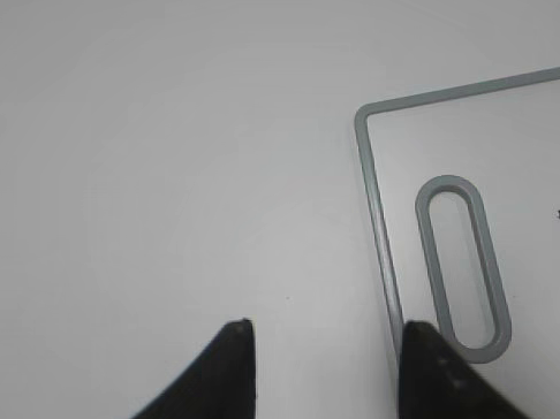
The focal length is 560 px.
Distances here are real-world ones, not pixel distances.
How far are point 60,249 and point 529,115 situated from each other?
316 mm

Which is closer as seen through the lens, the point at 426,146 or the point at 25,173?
the point at 426,146

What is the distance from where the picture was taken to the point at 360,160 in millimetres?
361

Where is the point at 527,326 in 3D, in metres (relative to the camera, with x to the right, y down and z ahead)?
(0.143, 0.068, 0.320)

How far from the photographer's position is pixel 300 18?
15.46 inches

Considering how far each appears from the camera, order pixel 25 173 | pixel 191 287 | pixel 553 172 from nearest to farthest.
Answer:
1. pixel 553 172
2. pixel 191 287
3. pixel 25 173

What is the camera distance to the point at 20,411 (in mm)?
372

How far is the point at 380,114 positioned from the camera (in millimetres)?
363

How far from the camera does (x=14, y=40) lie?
0.431 m

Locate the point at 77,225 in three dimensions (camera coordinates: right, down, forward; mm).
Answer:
(-135, 11, 391)

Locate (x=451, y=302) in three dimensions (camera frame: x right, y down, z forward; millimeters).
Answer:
(103, 56, 334)

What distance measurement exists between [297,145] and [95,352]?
0.611 feet

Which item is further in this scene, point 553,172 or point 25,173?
point 25,173

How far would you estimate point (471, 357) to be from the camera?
0.321m

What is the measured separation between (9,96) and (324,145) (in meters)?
0.231

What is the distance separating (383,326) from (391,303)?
0.050ft

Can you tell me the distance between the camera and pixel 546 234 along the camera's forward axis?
32.8 centimetres

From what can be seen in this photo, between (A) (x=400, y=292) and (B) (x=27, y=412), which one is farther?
(B) (x=27, y=412)

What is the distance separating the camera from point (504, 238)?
1.089 ft

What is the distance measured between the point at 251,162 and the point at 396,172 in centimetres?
9.6

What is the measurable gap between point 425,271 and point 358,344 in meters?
0.060

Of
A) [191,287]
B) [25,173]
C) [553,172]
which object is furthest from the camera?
[25,173]

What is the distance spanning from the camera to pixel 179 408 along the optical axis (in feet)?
0.277
